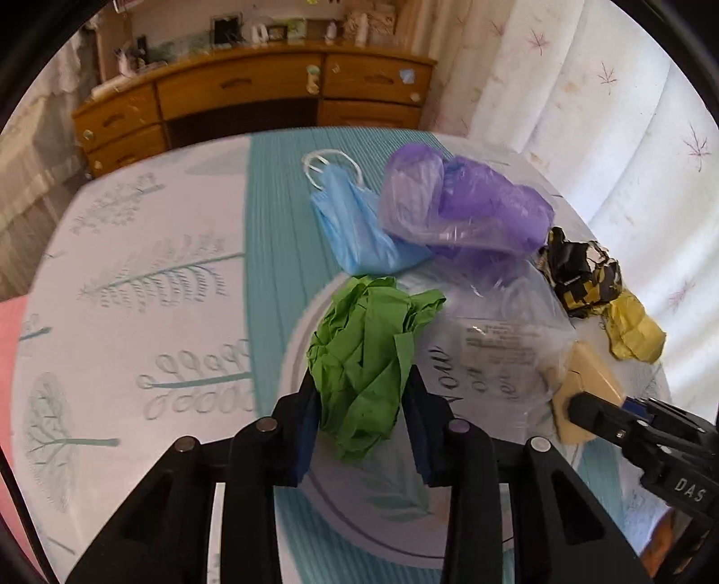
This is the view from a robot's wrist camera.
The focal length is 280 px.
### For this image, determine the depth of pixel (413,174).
12 centimetres

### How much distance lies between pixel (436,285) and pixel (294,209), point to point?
12 centimetres

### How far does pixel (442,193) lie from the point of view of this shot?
12 centimetres

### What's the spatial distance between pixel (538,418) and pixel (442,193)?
14 centimetres

